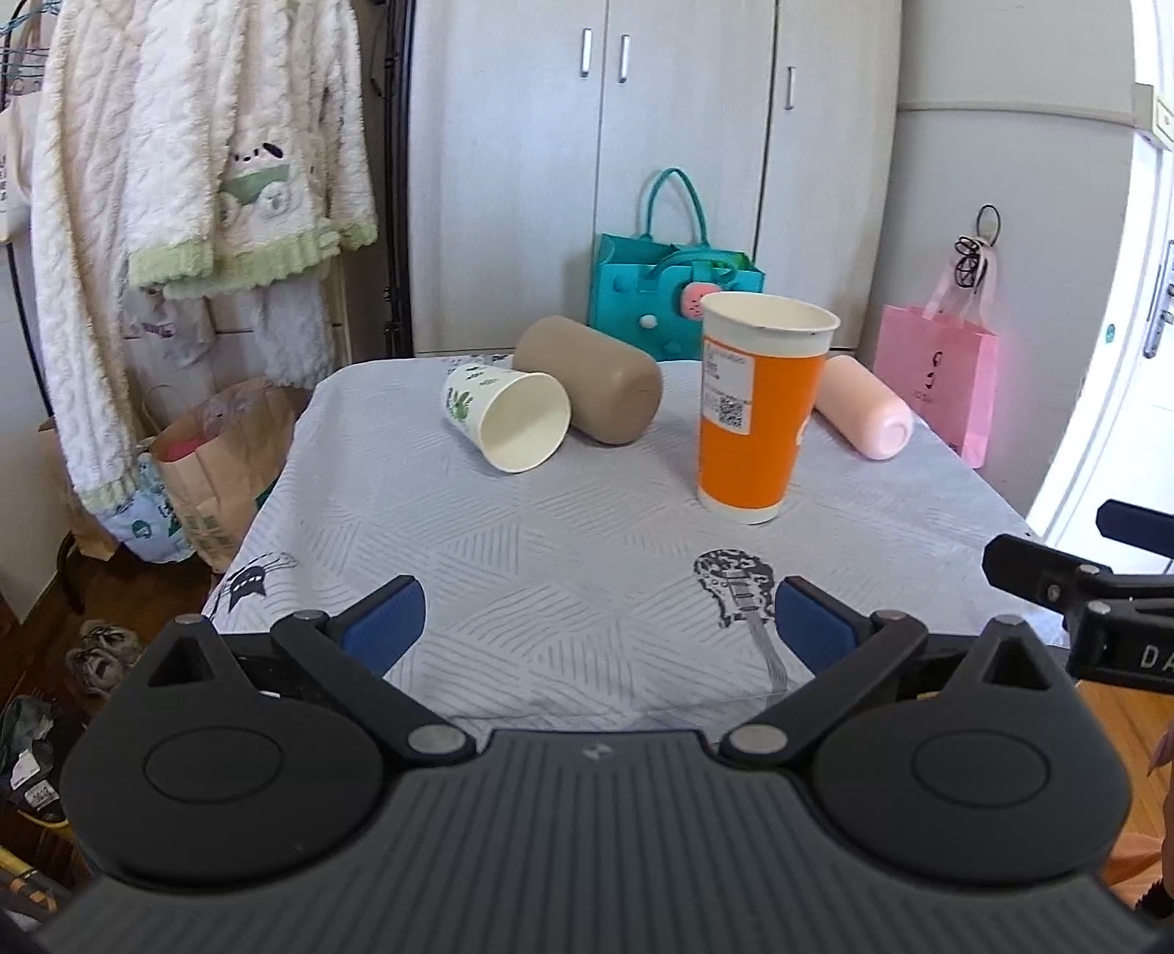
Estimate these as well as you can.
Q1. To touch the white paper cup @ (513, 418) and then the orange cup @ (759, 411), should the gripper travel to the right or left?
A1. right

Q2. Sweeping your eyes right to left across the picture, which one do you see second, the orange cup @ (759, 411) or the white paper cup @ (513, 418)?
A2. the white paper cup

